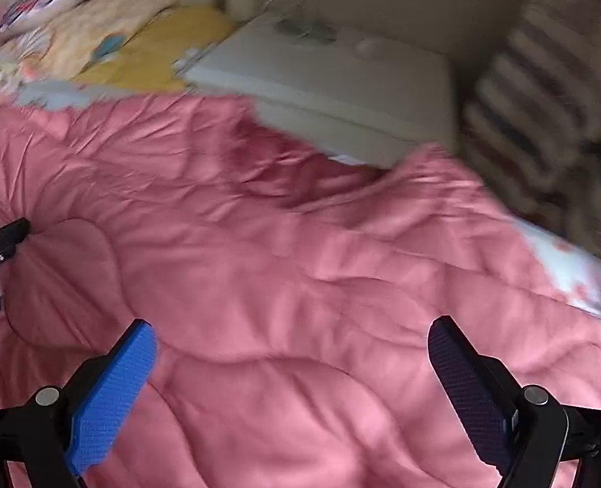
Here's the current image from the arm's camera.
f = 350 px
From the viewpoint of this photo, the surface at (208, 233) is 17 centimeters away.
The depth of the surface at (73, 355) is 13 centimeters.
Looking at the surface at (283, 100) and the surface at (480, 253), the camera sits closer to the surface at (480, 253).
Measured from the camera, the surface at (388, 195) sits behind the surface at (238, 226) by 4 centimeters.
